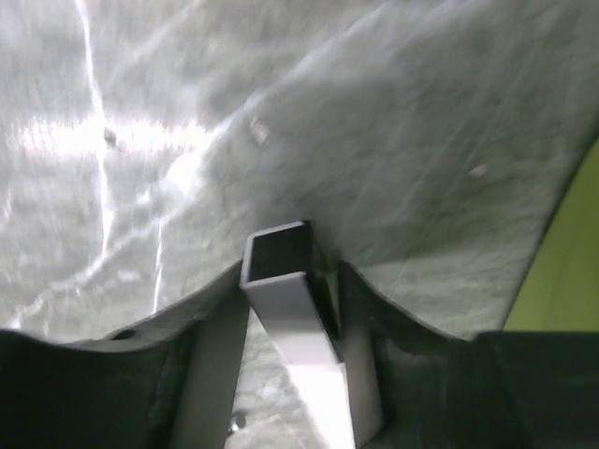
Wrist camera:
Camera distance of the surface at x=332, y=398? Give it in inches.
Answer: Approximately 6.2 inches.
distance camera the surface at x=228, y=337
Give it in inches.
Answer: It's roughly 4.2 inches from the lens.
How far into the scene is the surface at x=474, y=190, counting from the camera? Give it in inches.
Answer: 5.2 inches, roughly.
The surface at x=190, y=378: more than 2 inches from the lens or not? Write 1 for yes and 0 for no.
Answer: 1
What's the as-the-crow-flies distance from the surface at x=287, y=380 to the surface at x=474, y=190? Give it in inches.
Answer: It comes to 5.5 inches.
